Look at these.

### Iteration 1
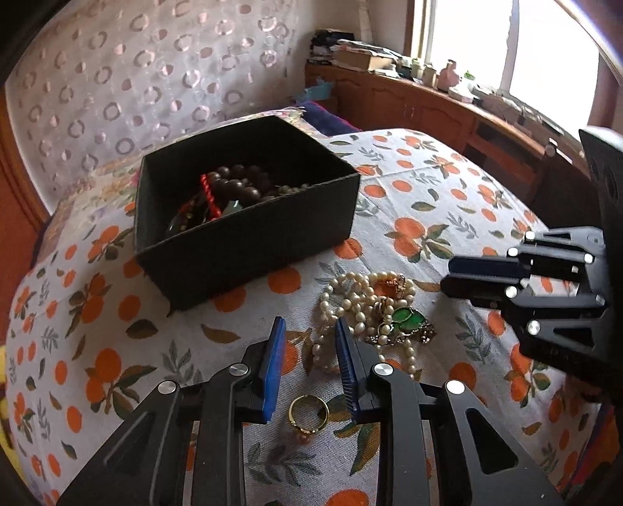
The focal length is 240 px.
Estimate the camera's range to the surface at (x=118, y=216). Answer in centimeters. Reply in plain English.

Relative to the camera, the surface at (x=118, y=216) sits at a depth of 18.9 cm.

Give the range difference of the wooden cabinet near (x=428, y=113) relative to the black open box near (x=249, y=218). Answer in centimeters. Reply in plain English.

The wooden cabinet near (x=428, y=113) is more remote from the camera than the black open box near (x=249, y=218) by 88.7 cm.

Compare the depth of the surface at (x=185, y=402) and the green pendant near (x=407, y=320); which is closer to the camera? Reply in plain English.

Between the green pendant near (x=407, y=320) and the surface at (x=185, y=402), the nearer to the camera turns out to be the surface at (x=185, y=402).

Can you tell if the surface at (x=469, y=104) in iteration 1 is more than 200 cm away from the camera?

No


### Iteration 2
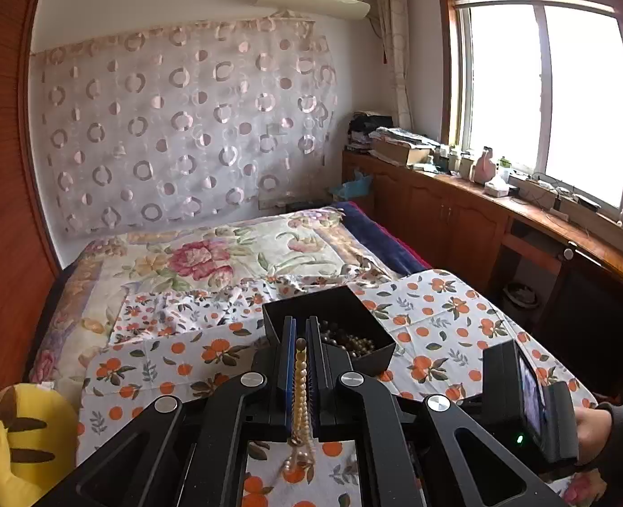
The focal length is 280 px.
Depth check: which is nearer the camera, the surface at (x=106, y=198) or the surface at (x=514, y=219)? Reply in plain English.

Between the surface at (x=106, y=198) and the surface at (x=514, y=219), the one more in the foreground is the surface at (x=514, y=219).

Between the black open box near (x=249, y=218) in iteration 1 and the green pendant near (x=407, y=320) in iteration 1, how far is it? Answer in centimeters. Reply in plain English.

The green pendant near (x=407, y=320) in iteration 1 and the black open box near (x=249, y=218) in iteration 1 sit about 10.1 cm from each other.


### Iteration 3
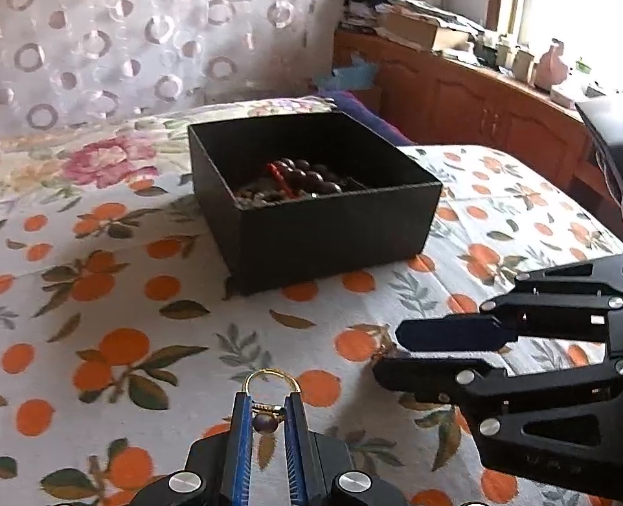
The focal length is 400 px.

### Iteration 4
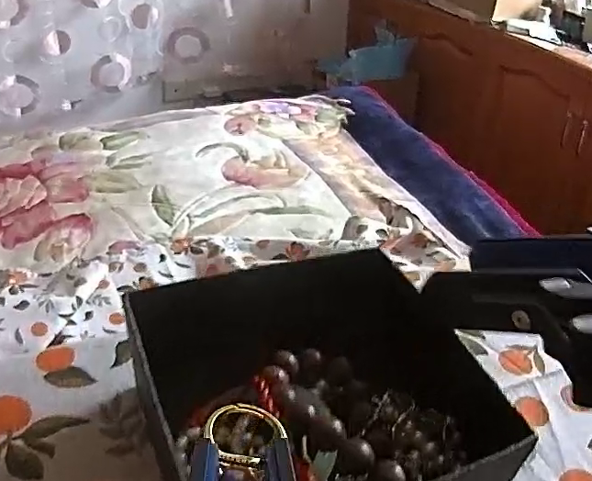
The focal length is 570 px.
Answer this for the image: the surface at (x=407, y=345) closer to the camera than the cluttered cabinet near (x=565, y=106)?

Yes


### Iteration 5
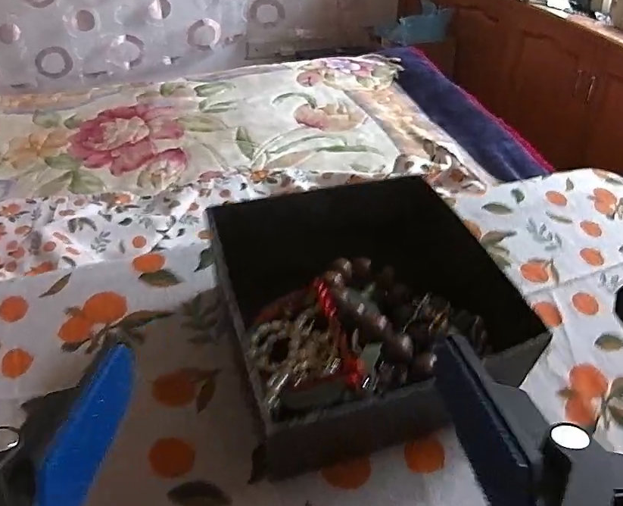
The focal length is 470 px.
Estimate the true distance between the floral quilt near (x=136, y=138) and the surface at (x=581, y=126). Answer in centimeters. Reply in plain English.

The distance of the floral quilt near (x=136, y=138) from the surface at (x=581, y=126) is about 129.7 cm.

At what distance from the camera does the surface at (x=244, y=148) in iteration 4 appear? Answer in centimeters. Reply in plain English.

The distance from the camera to the surface at (x=244, y=148) in iteration 4 comes out to 113.3 cm.

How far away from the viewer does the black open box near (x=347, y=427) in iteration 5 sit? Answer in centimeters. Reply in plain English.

Relative to the camera, the black open box near (x=347, y=427) in iteration 5 sits at a depth of 16.2 cm.

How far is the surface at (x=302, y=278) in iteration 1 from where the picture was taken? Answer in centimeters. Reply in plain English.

Measured from the camera, the surface at (x=302, y=278) in iteration 1 is 15.0 cm away.

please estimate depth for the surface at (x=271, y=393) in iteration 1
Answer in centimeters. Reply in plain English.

The scene depth at the surface at (x=271, y=393) in iteration 1 is 7.5 cm.

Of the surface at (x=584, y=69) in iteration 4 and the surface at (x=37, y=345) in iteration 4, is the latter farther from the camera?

No

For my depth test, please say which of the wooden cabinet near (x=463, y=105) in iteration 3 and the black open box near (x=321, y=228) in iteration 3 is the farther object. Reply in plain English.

Between the wooden cabinet near (x=463, y=105) in iteration 3 and the black open box near (x=321, y=228) in iteration 3, the greater distance from the camera belongs to the wooden cabinet.

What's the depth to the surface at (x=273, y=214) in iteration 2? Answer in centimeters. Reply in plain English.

The estimated depth of the surface at (x=273, y=214) in iteration 2 from the camera is 223.3 cm.

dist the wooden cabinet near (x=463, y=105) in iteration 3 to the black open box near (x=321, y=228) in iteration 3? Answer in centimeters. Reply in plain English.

The wooden cabinet near (x=463, y=105) in iteration 3 and the black open box near (x=321, y=228) in iteration 3 sit about 152.7 cm from each other.

